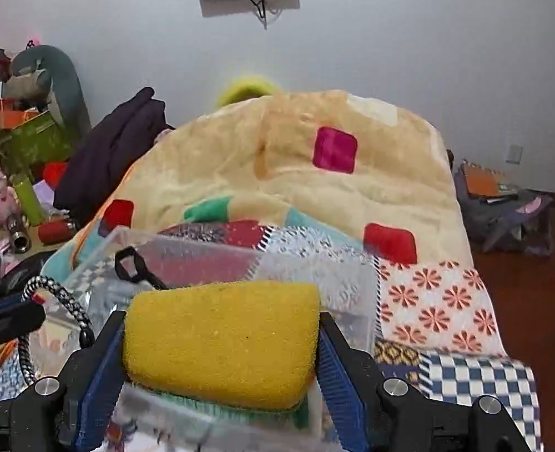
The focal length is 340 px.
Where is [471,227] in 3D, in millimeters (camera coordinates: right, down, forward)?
(786, -1, 1222)

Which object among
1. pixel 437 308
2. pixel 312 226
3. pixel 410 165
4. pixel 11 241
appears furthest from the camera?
pixel 11 241

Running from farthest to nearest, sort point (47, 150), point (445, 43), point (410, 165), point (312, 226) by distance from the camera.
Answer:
point (47, 150) → point (445, 43) → point (410, 165) → point (312, 226)

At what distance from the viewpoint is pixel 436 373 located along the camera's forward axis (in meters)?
0.267

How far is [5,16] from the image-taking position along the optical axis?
1.248m

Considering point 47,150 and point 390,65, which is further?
point 47,150

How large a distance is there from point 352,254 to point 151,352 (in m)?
0.394

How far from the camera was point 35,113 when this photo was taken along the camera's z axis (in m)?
1.345

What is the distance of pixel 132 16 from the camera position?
1281 mm

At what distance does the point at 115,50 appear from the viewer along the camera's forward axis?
4.545 ft

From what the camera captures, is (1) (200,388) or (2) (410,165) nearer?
(1) (200,388)

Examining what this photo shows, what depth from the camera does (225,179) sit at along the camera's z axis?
679 mm

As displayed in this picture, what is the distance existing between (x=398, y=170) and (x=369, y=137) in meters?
0.089

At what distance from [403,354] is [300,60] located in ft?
4.343

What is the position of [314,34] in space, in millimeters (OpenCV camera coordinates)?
(180, -782, 1260)

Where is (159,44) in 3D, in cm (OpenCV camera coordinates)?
(-51.3, -84.8, 136.0)

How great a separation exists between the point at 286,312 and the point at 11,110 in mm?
1743

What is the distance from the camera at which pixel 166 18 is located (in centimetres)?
128.0

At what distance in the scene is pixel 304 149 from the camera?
666mm

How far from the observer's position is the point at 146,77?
1.465 metres

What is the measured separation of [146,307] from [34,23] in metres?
2.078

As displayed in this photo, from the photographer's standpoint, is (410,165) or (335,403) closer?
(335,403)

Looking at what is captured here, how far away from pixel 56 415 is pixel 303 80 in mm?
1498
